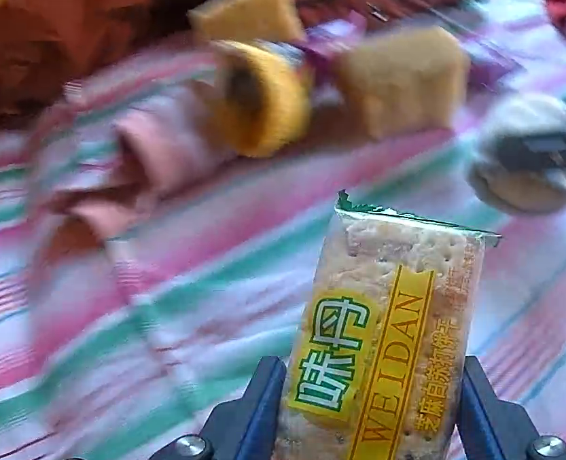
Tell me how far it is between the cracker packet at x=384, y=378 and the surface at x=58, y=363. Answer in centimetres. No need to be exact. Answer in JSON.
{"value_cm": 18}

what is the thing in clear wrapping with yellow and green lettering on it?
a packet of crackers

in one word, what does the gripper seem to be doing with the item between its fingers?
grasping

which is nearer, the surface at x=113, y=373 or the surface at x=535, y=409
Answer in JSON.
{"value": "surface at x=535, y=409"}

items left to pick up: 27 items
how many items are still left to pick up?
there are 27 items left to pick up.

What's the camera's distance to the cracker packet at x=384, y=378, in centimetres? No need to be exact. Answer in JSON.
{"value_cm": 10}

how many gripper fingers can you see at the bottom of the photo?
two fingers

